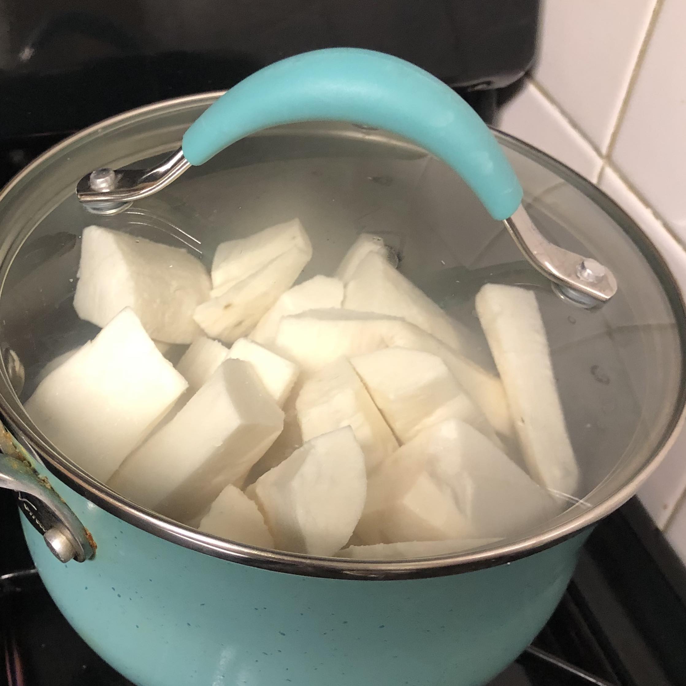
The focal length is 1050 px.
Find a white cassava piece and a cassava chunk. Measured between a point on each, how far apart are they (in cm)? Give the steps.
White cassava piece: at (530, 384), depth ≈ 33.5 cm
Cassava chunk: at (381, 334), depth ≈ 34.1 cm
Offset across the image ≈ 5.0 cm
Depth offset = 34.1 - 33.5 = 0.6 cm
Distance = √(offset across the image² + depth offset²) = √(5.0² + 0.6²) = 5.0 cm
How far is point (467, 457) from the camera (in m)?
0.304
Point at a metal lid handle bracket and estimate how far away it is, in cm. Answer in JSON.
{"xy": [364, 105], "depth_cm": 28.7}
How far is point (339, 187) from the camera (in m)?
0.383
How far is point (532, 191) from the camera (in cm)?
37.4
